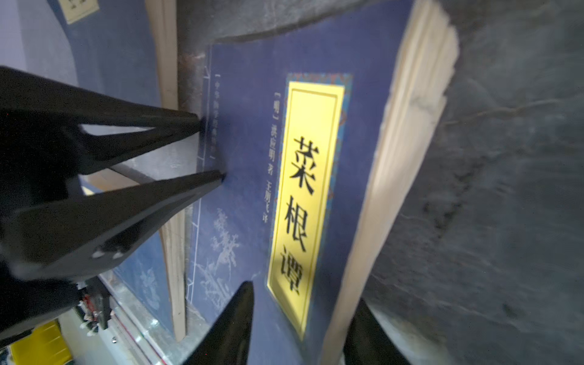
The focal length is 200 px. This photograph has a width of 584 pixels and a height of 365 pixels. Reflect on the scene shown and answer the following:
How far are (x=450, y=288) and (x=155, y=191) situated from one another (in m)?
0.14

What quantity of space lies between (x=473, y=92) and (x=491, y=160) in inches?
0.89

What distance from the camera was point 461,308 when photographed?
8.1 cm

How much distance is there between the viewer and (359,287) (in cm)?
7.7

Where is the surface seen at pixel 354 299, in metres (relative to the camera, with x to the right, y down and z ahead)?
(0.023, 0.043, 0.077)

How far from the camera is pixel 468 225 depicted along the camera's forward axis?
7.6 cm

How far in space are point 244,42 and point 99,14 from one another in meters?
0.15

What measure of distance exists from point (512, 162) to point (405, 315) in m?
0.07

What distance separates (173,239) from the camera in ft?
0.57

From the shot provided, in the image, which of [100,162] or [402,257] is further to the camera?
[100,162]

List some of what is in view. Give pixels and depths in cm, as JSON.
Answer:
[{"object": "cover", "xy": [246, 126], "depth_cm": 11.0}]

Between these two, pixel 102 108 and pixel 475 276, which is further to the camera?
pixel 102 108

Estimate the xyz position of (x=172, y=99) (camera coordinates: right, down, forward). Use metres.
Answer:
(-0.092, -0.055, 0.155)

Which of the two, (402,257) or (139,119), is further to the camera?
(139,119)

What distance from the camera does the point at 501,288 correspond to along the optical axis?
0.07 meters

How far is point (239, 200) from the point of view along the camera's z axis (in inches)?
4.93

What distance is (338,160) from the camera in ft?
0.24

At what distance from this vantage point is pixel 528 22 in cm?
6.1
